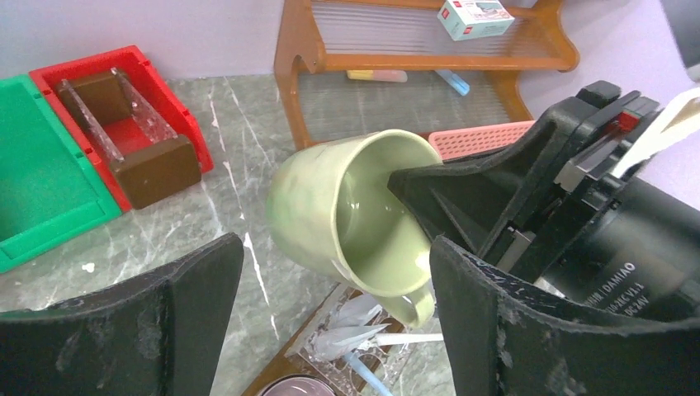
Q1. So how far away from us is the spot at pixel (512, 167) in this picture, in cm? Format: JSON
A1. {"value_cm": 15.0}

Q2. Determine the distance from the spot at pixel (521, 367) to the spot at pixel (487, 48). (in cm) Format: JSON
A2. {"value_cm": 61.1}

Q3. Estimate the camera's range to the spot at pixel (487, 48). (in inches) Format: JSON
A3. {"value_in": 22.7}

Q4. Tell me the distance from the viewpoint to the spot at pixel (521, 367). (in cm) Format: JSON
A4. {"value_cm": 6.9}

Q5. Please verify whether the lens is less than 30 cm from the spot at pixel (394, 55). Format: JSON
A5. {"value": false}

